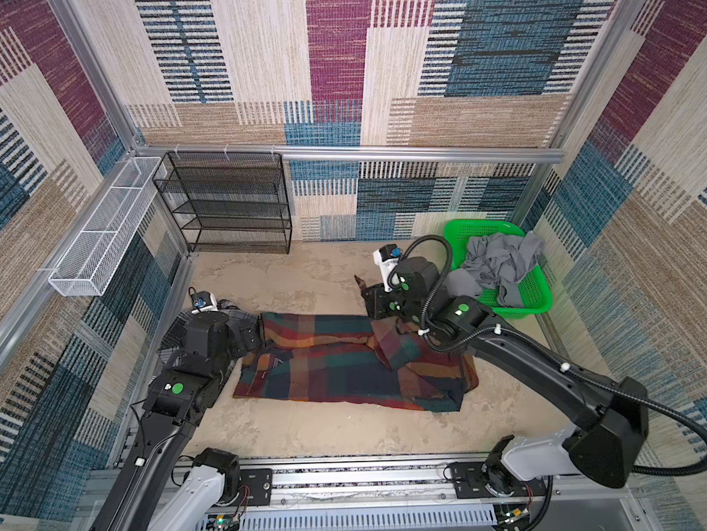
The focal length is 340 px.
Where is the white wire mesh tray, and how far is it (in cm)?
(89, 266), 71.7 cm
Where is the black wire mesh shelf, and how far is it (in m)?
(223, 202), 1.130 m
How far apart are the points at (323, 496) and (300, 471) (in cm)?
7.5
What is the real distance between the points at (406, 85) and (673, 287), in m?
0.72
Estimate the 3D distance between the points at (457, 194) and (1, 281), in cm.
116.7
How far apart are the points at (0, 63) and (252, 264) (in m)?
0.74
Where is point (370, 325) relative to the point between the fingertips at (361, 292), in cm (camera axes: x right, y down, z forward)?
1.9, 7.6, -0.9
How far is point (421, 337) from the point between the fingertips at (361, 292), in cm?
23.5
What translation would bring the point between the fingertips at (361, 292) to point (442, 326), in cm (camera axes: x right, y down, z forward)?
11.2, 4.4, -22.9
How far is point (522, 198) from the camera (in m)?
1.12
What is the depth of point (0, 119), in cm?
57.6
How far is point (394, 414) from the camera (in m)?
0.85
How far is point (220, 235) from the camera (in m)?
1.24
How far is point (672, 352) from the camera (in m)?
0.66
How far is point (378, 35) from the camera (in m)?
0.76
